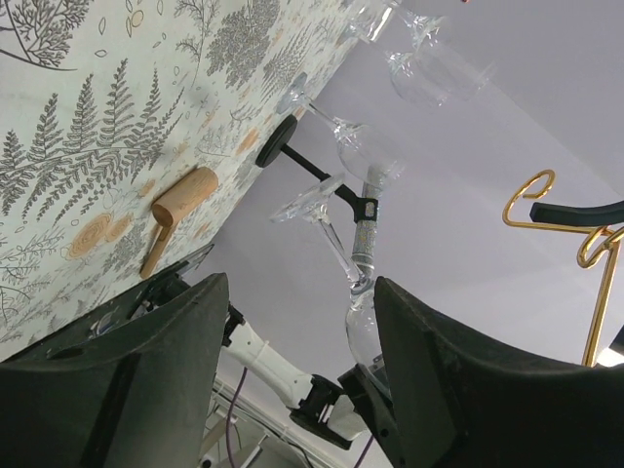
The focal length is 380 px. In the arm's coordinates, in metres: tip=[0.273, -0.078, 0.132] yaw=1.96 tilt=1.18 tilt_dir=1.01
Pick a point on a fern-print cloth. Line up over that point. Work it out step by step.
Fern-print cloth: at (127, 93)
Spot straight below the gripper: (37, 101)
Error right in the image ≈ 0.017 m
Error up in the image ≈ -0.050 m (measured parallel to the ground, though from here the point appears above the landing spot)
Image right, in the arm's axes = (cos(yaw), sin(yaw)) = (cos(1.96), sin(1.96)) = (-0.379, 0.925)
Image up, in the arm's axes = (-sin(yaw), cos(yaw)) = (-0.925, -0.379)
Move = error right · image right + error up · image up = 0.017 · (-0.379, 0.925) + (-0.050) · (-0.925, -0.379) = (0.040, 0.035) m
Target = tip + move = (0.273, -0.078) + (0.040, 0.035) = (0.313, -0.043) m
Length of the move = √(0.040² + 0.035²) = 0.053 m
Lined up before moving (within 0.02 m)? 0.053 ≥ 0.02, so no
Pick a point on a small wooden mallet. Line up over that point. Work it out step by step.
Small wooden mallet: at (200, 182)
Spot straight below the gripper: (37, 101)
Error right in the image ≈ -0.028 m (measured parallel to the ground, though from here the point appears right of the landing spot)
Error up in the image ≈ -0.222 m
Image right, in the arm's axes = (cos(yaw), sin(yaw)) = (cos(1.96), sin(1.96)) = (-0.379, 0.925)
Image up, in the arm's axes = (-sin(yaw), cos(yaw)) = (-0.925, -0.379)
Move = error right · image right + error up · image up = -0.028 · (-0.379, 0.925) + (-0.222) · (-0.925, -0.379) = (0.216, 0.058) m
Target = tip + move = (0.273, -0.078) + (0.216, 0.058) = (0.489, -0.020) m
Length of the move = √(0.216² + 0.058²) = 0.224 m
Lined up before moving (within 0.02 m)? 0.224 ≥ 0.02, so no
